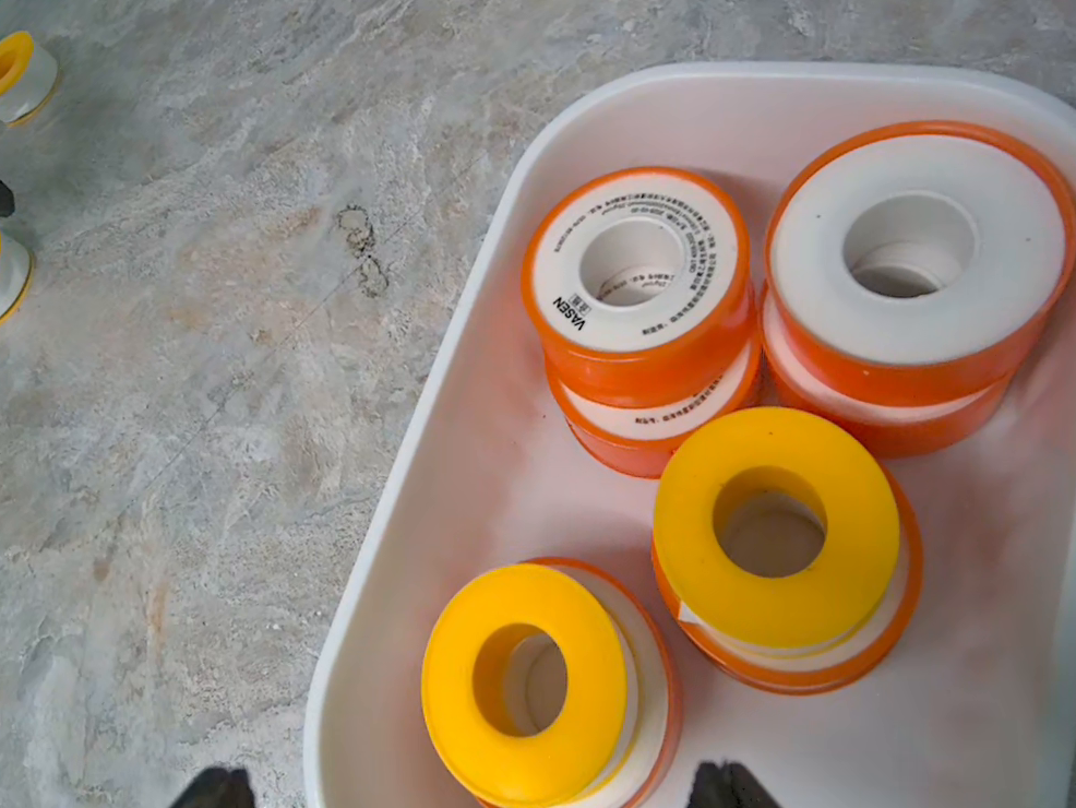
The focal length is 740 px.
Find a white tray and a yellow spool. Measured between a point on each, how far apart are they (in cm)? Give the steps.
White tray: pixel (916, 768), depth: about 19.4 cm
Yellow spool: pixel (770, 450), depth: about 19.2 cm
Offset across the image: about 8.7 cm
Depth offset = 19.4 - 19.2 = 0.2 cm
Total distance = sqrt(offset across the image^2 + depth offset^2) = sqrt(8.7^2 + 0.2^2) = 8.7 cm
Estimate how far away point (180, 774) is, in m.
0.28
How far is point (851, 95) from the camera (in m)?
0.21
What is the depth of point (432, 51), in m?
0.38
